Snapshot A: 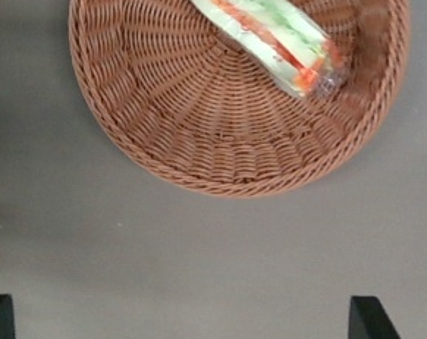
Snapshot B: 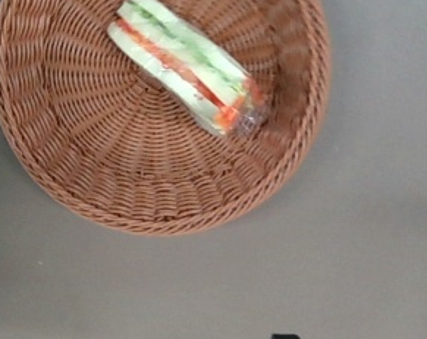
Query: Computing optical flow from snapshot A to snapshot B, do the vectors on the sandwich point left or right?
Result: Left
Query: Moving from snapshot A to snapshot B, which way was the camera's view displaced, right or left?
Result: Right
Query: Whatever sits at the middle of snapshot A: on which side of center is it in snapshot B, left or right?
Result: Left
